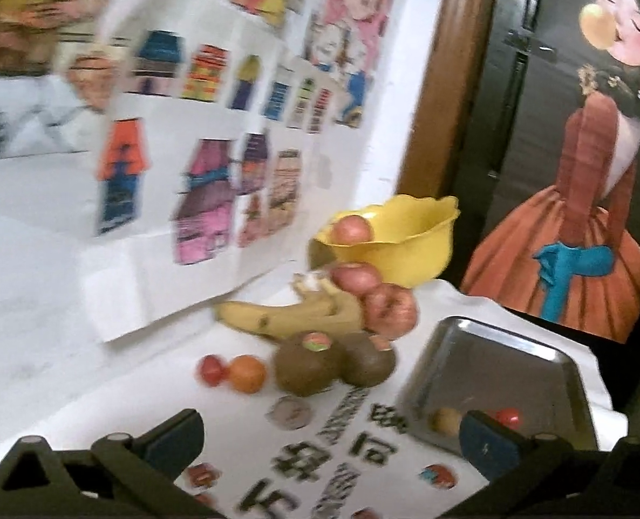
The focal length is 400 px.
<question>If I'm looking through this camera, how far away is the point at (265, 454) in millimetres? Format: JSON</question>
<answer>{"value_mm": 246}</answer>
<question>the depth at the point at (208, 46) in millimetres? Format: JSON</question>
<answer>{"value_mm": 267}</answer>
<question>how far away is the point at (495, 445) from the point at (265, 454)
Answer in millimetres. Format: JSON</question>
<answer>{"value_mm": 189}</answer>
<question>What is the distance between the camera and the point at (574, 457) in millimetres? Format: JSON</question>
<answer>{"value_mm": 71}</answer>
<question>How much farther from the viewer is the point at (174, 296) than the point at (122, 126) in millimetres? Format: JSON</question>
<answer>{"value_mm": 89}</answer>
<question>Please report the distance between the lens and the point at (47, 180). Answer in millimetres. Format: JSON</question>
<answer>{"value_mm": 191}</answer>
